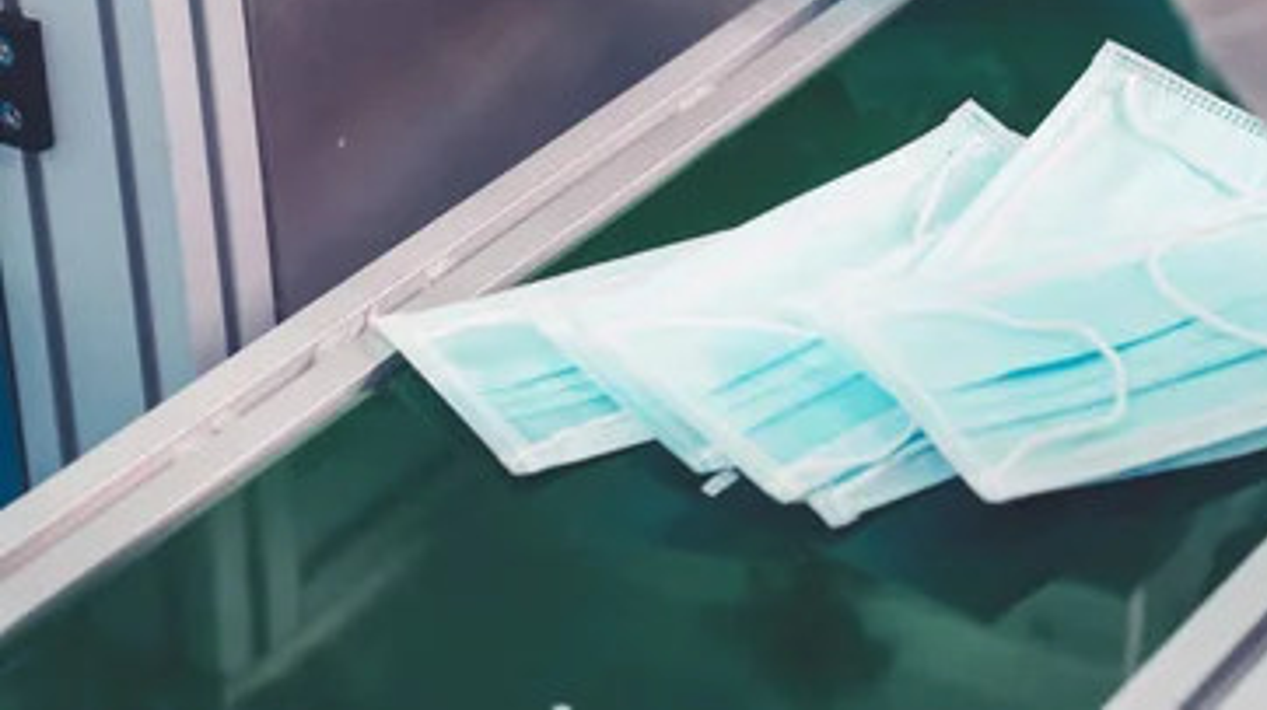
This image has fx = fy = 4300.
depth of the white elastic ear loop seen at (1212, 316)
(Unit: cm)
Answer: 120.1 centimetres.
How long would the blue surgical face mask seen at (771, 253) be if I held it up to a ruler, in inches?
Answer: Best guess, 6.9 inches.
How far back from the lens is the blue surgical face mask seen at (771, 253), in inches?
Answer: 48.8 inches.
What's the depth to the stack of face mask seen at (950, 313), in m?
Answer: Looks like 1.192 metres.
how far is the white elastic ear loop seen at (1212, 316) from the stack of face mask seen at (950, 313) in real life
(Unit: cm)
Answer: Estimated: 7.4 centimetres.
